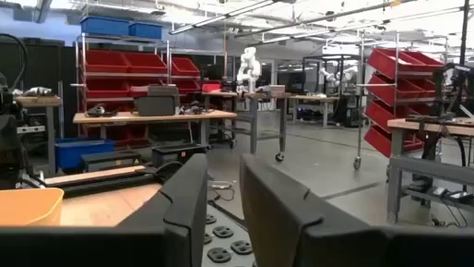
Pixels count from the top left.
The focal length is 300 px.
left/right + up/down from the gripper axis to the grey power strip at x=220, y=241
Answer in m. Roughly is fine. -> 0.03 to the right / 0.28 down
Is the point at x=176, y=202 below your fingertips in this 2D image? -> yes
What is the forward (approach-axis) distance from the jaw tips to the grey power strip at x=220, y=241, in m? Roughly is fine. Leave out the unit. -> 0.25
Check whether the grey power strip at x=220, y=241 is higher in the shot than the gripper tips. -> no
